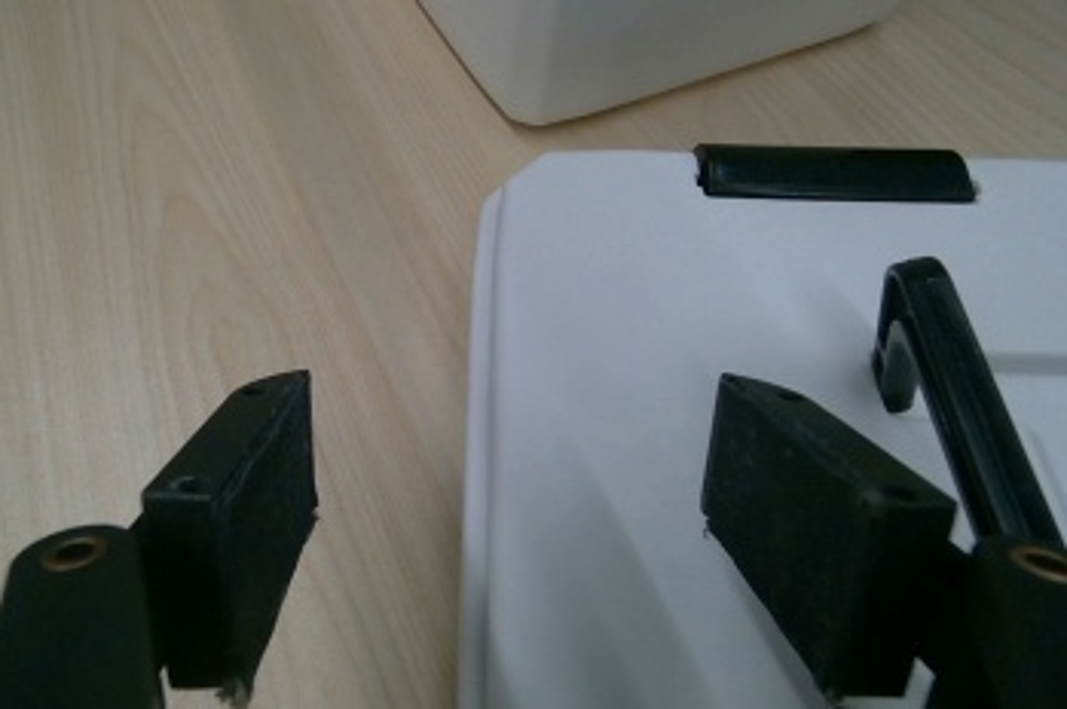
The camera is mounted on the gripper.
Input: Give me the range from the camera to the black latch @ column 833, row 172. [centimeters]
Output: The camera sees the black latch @ column 833, row 172 at a depth of 17 cm.
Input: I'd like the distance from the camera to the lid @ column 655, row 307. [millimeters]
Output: Relative to the camera, the lid @ column 655, row 307 sits at a depth of 152 mm.
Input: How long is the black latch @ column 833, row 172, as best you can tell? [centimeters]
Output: Taking its longest dimension, the black latch @ column 833, row 172 measures about 7 cm.
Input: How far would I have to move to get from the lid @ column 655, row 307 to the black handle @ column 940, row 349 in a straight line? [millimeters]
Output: The black handle @ column 940, row 349 lies at a distance from the lid @ column 655, row 307 of about 69 mm.
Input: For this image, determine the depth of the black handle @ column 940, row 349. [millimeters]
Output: Looking through the camera, the black handle @ column 940, row 349 is about 87 mm away.
